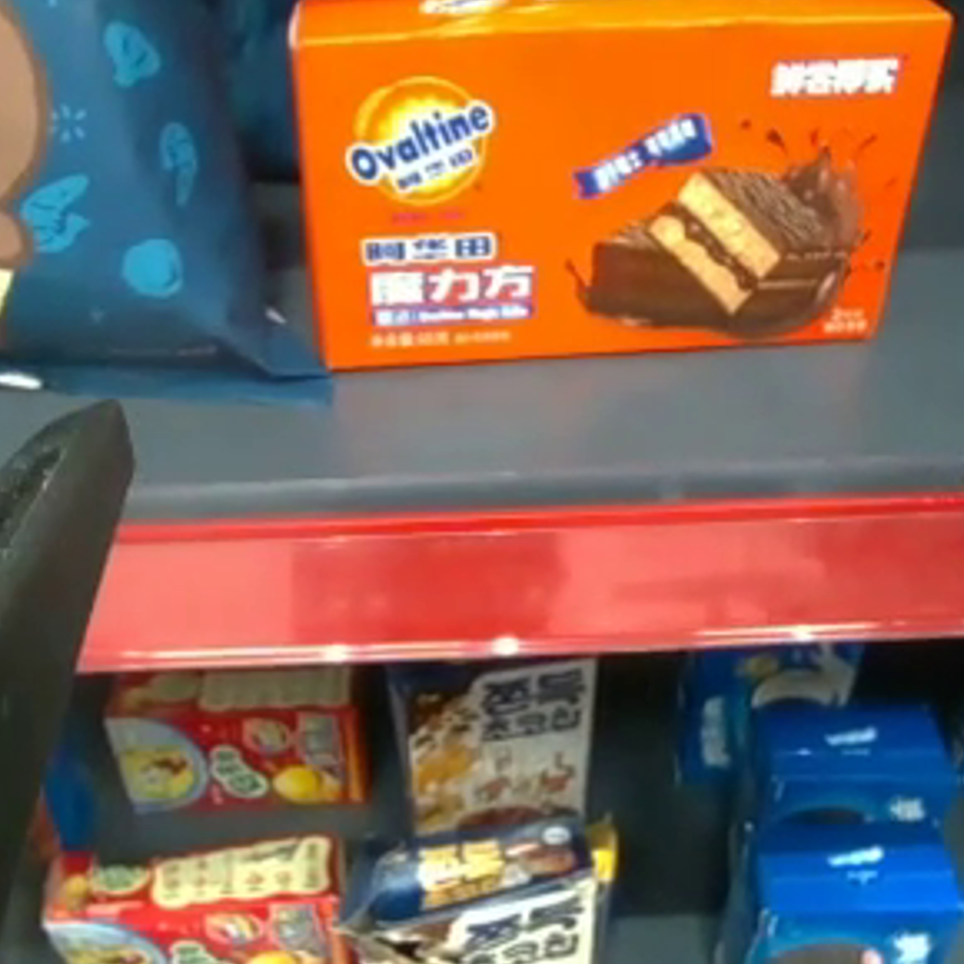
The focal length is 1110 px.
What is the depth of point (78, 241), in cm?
29.1
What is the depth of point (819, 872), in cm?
50.9
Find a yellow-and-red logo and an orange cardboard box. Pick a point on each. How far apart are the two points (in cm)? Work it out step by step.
Yellow-and-red logo: at (423, 124), depth ≈ 28.8 cm
Orange cardboard box: at (609, 161), depth ≈ 30.2 cm
Gap across the image ≈ 5.1 cm
Depth gap = 30.2 - 28.8 = 1.4 cm
Straight-line distance = sqrt(gap across the image^2 + depth gap^2) = sqrt(5.1^2 + 1.4^2) = 5.3 cm
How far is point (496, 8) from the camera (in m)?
0.285
